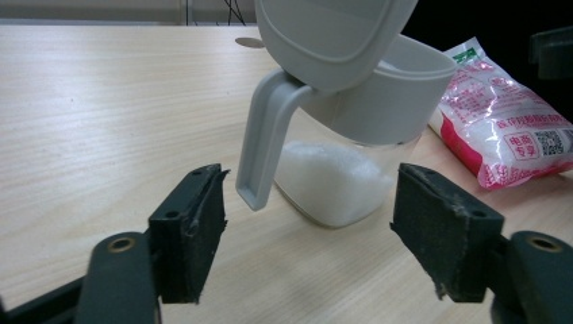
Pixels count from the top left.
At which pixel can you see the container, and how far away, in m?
<352, 182>, 0.16m
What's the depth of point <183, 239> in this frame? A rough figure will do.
0.07m
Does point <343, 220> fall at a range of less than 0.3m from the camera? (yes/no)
yes
